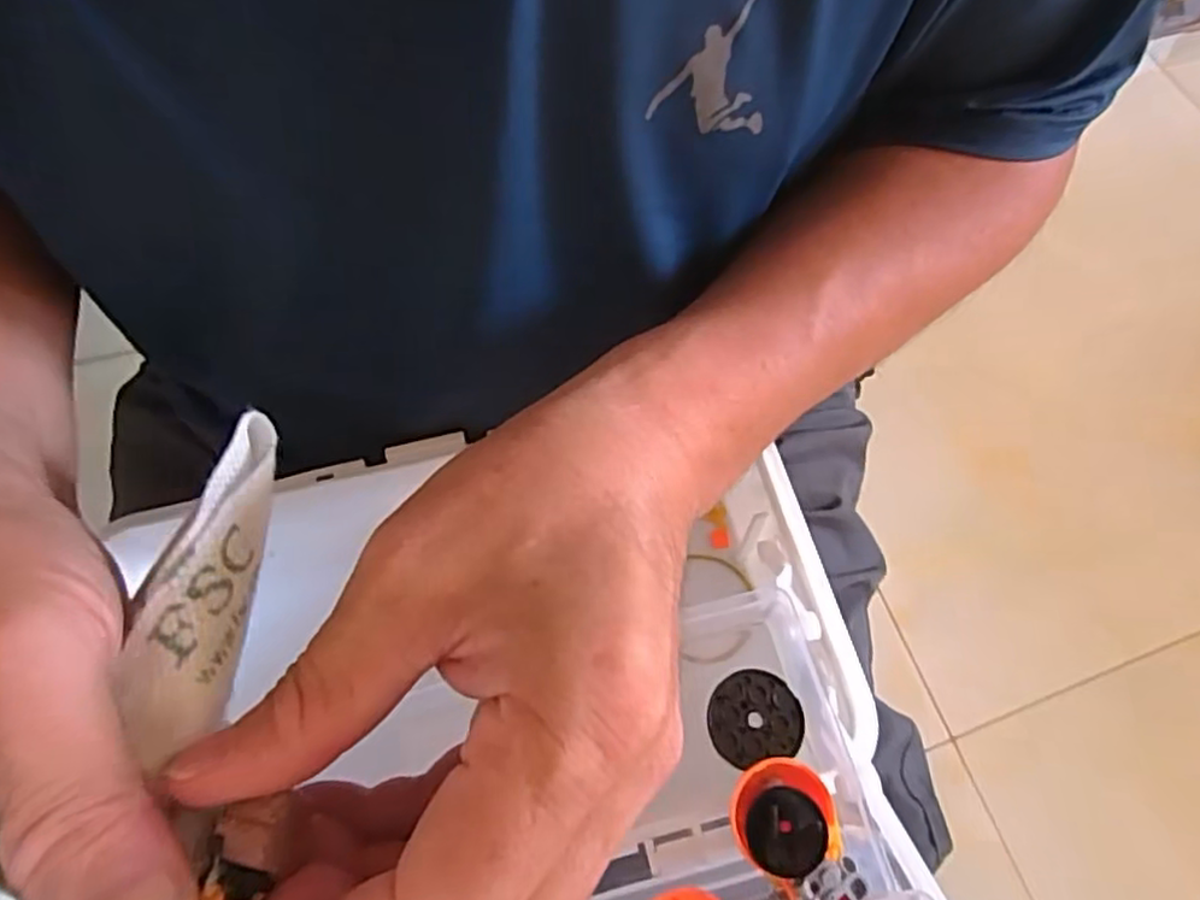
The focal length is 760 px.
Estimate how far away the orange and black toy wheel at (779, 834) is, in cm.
22.7
